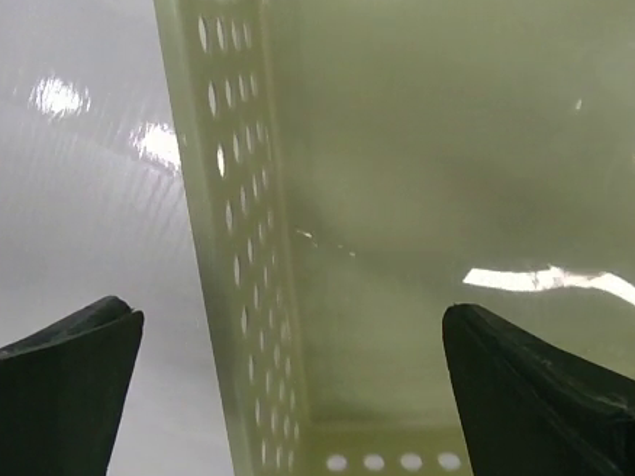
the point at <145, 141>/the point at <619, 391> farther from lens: the point at <145, 141>
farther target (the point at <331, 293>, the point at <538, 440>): the point at <331, 293>
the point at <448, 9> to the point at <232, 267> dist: 11.4 centimetres
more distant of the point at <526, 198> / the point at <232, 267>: the point at <526, 198>
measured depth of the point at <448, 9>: 19.2 centimetres
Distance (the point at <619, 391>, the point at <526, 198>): 13.5 centimetres
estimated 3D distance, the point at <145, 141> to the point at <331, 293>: 9.3 centimetres
